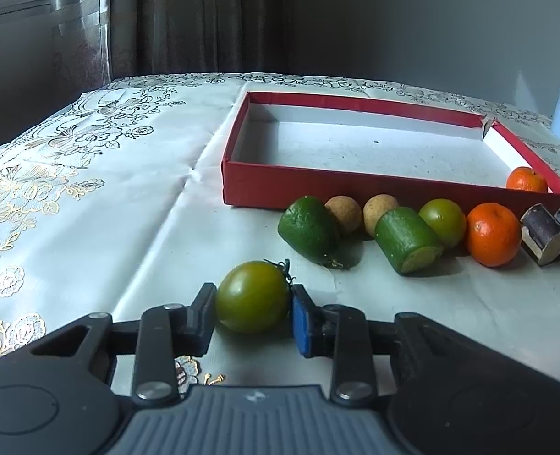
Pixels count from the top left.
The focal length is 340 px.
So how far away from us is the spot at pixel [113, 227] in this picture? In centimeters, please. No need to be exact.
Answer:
21 cm
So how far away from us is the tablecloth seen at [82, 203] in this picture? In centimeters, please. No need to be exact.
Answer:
23 cm
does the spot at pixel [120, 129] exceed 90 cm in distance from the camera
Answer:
no
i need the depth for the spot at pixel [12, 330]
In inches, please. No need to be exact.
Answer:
5 in
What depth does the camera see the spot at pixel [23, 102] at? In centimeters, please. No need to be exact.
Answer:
58 cm
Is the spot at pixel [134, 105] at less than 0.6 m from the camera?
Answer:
yes
